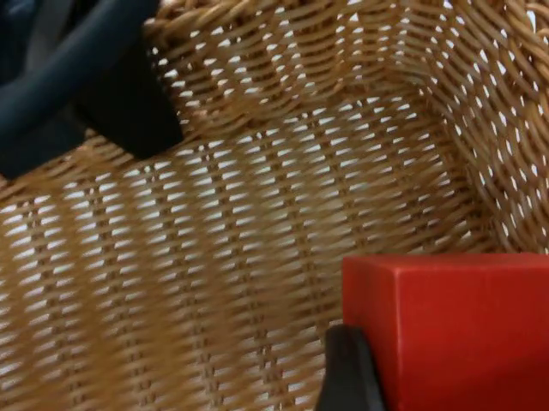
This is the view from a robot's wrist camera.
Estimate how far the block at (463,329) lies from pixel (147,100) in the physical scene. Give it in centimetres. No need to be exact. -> roughly 14 centimetres
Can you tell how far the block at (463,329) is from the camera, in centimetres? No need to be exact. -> 9 centimetres or so.
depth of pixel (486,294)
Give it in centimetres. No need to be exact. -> I'd say 9 centimetres.
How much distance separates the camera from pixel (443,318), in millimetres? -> 88 millimetres or so.
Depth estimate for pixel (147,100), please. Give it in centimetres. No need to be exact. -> The camera is 19 centimetres from pixel (147,100).
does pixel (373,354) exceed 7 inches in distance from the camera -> No.
